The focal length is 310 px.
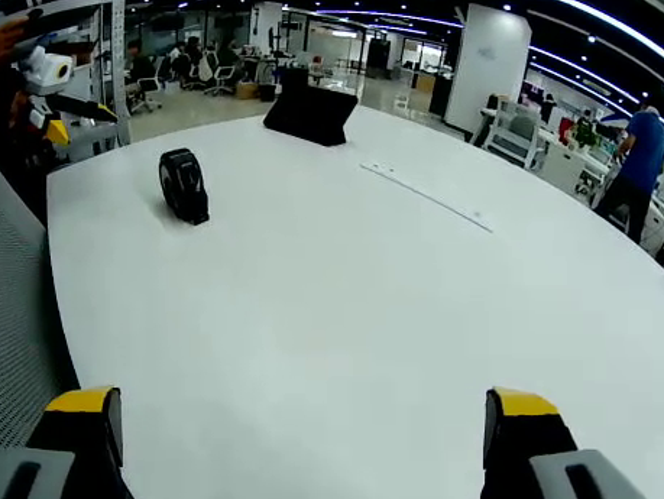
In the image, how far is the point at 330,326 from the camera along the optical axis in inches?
11.30

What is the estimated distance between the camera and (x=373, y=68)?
5626 mm

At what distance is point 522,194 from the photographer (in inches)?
27.49

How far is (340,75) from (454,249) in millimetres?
6020

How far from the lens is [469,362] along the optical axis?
0.271 meters

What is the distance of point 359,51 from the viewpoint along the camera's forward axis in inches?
215.42

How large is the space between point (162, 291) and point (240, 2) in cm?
702.4

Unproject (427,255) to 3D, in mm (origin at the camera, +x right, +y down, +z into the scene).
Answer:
(130, 8, 405)

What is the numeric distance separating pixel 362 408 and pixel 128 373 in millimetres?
197

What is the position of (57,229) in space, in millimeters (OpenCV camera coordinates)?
(-415, -32, 329)

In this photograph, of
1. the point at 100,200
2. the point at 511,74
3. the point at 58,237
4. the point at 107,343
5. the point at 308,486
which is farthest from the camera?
the point at 511,74

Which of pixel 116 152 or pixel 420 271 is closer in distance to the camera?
pixel 420 271

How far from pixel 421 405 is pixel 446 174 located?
22.79 inches

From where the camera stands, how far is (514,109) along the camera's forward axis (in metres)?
2.411

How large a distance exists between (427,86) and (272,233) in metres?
6.463

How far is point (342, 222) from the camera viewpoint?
1.437 feet

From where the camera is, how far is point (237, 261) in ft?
1.114

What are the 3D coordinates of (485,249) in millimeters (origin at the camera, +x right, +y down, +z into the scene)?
(243, 0, 444)

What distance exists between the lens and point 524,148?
93.43 inches

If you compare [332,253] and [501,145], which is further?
[501,145]

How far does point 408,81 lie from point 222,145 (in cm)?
639.4

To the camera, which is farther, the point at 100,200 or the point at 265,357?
the point at 100,200

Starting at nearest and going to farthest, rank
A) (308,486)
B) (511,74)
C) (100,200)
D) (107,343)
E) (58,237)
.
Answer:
1. (308,486)
2. (107,343)
3. (58,237)
4. (100,200)
5. (511,74)
